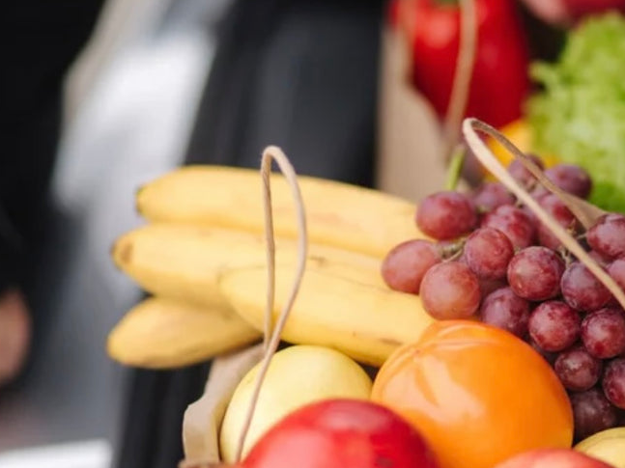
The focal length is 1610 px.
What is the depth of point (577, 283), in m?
0.692
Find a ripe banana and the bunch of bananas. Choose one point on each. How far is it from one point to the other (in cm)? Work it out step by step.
Ripe banana: pixel (245, 207), depth: about 81.1 cm
Bunch of bananas: pixel (231, 267), depth: about 77.1 cm
Difference in the image plane: about 2.9 cm
Depth difference = 81.1 - 77.1 = 4.0 cm
Total distance = sqrt(difference in the image plane^2 + depth difference^2) = sqrt(2.9^2 + 4.0^2) = 4.9 cm
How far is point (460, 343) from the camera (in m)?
0.678
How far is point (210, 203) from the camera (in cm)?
81.6
